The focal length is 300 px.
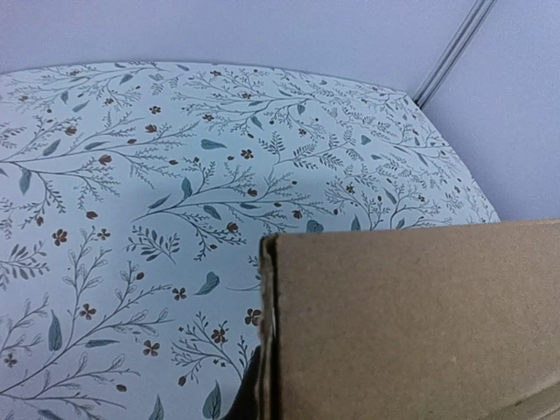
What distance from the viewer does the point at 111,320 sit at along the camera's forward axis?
0.682 ft

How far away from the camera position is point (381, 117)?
54.6 centimetres

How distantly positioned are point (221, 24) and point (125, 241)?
381 millimetres

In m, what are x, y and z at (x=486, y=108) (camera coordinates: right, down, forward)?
(0.483, -0.224, 0.551)

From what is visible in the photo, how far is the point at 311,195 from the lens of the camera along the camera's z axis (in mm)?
359

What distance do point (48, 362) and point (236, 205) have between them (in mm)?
240

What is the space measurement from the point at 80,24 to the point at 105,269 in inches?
15.04

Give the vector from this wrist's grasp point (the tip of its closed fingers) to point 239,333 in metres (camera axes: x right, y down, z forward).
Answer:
(-0.033, 0.057, 0.145)

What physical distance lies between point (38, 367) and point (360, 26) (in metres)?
0.689

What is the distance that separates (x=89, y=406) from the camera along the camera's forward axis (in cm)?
16.1

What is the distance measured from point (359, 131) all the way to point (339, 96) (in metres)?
0.104

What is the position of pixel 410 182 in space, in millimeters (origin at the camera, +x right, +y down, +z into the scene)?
(215, -37, 448)

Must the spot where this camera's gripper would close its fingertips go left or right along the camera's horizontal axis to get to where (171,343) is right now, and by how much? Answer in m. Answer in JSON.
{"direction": "left", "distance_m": 0.086}

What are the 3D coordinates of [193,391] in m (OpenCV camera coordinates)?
(-0.066, 0.146, 0.198)

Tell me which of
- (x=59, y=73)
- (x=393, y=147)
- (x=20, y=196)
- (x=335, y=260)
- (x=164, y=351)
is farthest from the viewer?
(x=393, y=147)

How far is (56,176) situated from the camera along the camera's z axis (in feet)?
0.861

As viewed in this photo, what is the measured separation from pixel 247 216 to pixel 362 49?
464 mm

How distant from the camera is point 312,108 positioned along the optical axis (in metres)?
0.484

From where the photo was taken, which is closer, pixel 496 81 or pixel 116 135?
pixel 116 135

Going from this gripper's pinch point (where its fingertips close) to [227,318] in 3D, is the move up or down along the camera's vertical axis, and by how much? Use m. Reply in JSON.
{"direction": "down", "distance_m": 0.045}

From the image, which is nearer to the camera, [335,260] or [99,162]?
[335,260]

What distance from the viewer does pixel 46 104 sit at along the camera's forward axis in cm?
31.2

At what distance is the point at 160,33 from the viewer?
40.3 centimetres

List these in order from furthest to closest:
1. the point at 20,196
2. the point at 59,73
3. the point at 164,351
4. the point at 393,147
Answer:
the point at 393,147 → the point at 59,73 → the point at 20,196 → the point at 164,351

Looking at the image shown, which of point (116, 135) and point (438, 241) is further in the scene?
point (116, 135)

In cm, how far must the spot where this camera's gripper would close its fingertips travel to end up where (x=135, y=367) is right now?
16.8

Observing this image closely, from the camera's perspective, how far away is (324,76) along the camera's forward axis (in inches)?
22.65
